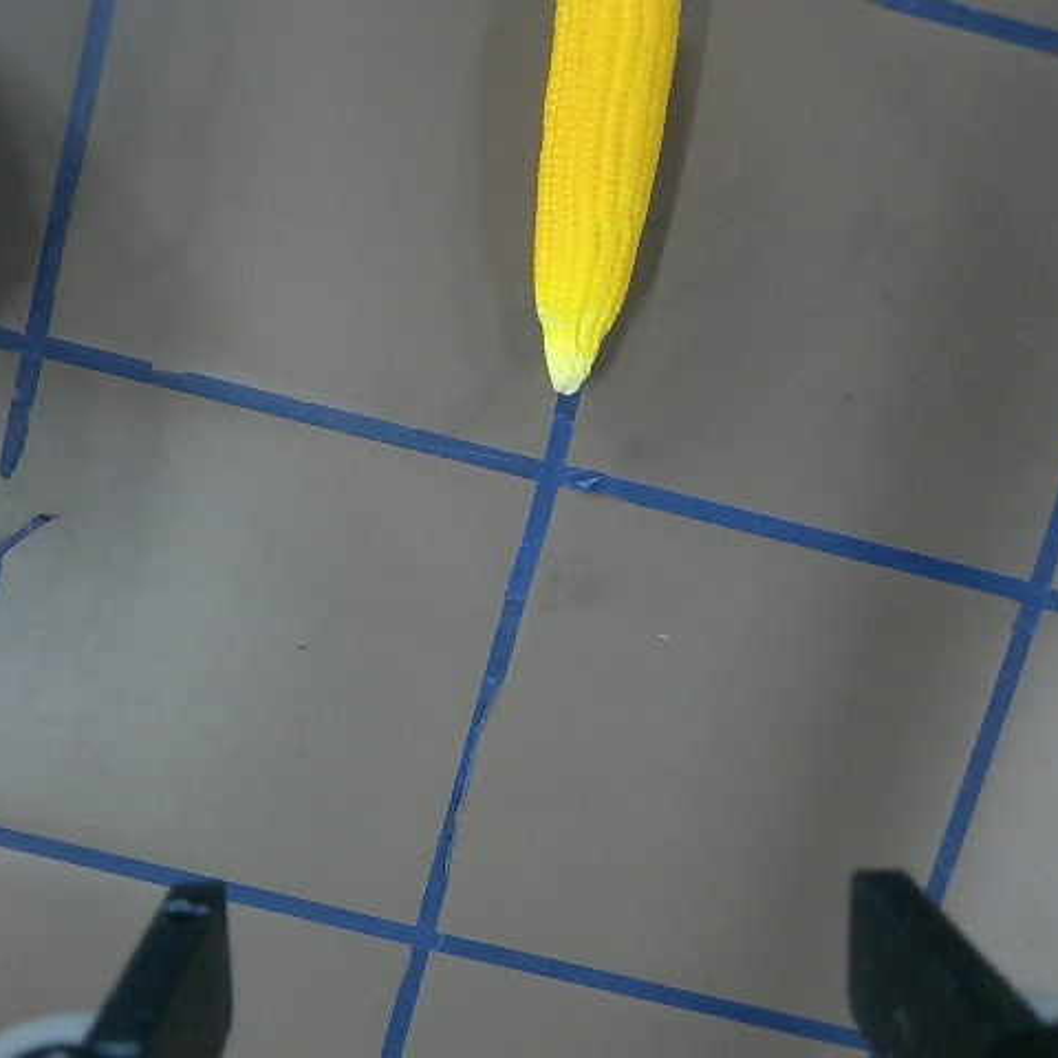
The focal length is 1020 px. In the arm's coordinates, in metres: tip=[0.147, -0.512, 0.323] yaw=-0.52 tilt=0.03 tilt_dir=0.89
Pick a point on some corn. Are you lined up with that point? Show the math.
Corn: pixel (616, 45)
Spot straight below the gripper: (484, 607)
Offset right in the image ≈ 0.056 m
Offset up in the image ≈ 0.232 m
Image right, in the arm's axes = (cos(yaw), sin(yaw)) = (cos(-0.52), sin(-0.52)) = (0.868, -0.497)
Image up, in the arm's axes = (-sin(yaw), cos(yaw)) = (0.497, 0.868)
Move = offset right × image right + offset up × image up = 0.056 × (0.868, -0.497) + 0.232 × (0.497, 0.868) = (0.164, 0.174) m
Goal = tip + move = (0.147, -0.512) + (0.164, 0.174) = (0.311, -0.338) m
Distance to move = √(0.164² + 0.174²) = 0.239 m
Lined up (within 0.02 m)? 0.239 ≥ 0.02, so no
